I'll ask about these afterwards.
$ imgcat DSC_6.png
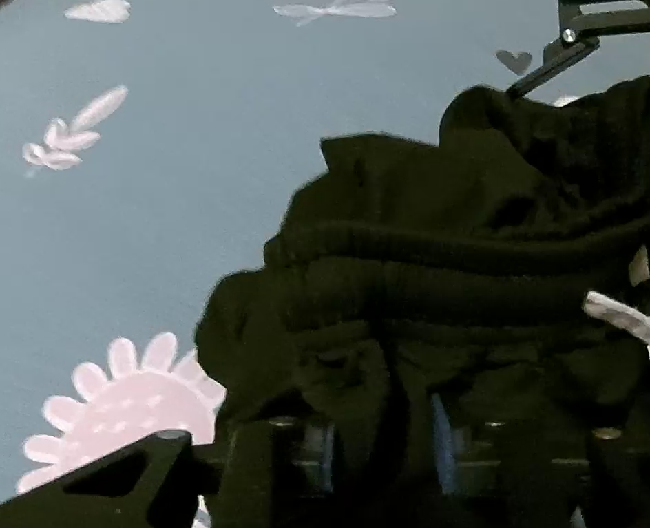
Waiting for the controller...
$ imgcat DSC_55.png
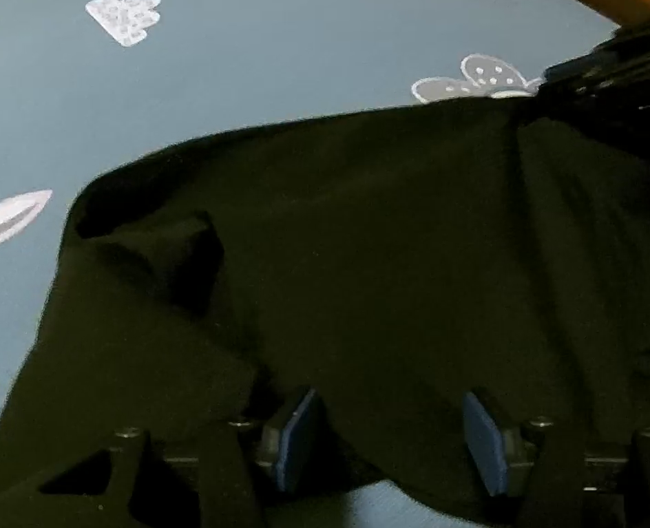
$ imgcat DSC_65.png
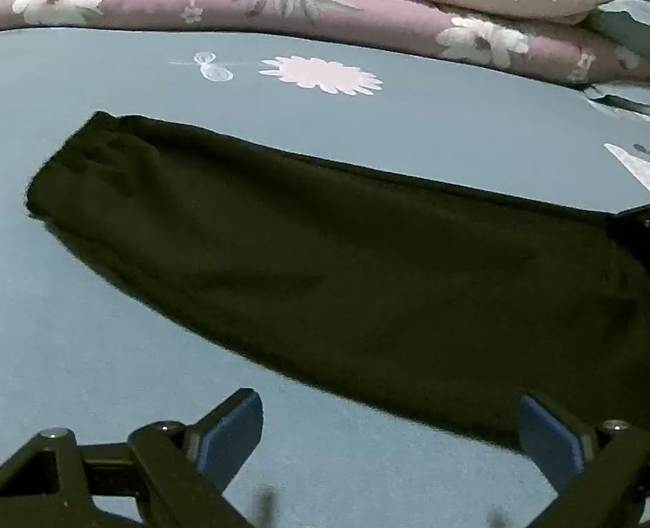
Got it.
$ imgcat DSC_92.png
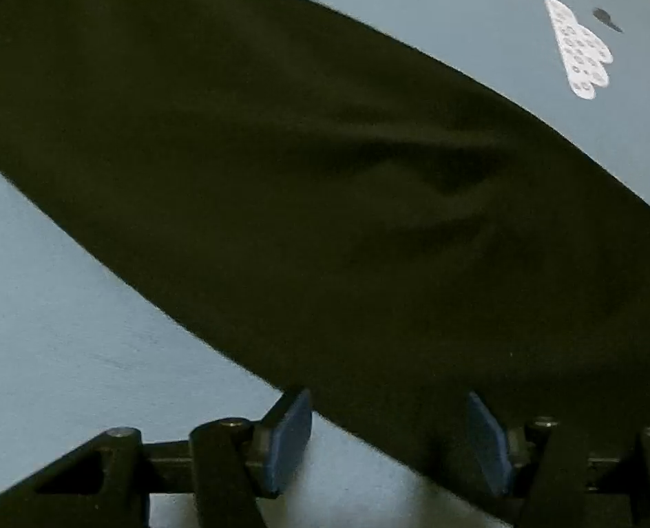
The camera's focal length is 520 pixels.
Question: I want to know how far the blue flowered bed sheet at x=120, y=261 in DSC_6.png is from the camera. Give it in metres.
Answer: Looks like 0.312 m.

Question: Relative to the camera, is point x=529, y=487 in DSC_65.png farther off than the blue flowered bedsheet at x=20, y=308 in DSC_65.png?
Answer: no

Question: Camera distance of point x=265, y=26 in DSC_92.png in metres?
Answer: Close to 0.275 m.

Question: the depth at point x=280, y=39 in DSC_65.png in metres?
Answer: It's 0.713 m away.

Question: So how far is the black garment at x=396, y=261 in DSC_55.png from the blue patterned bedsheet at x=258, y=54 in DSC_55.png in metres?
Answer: Close to 0.226 m.

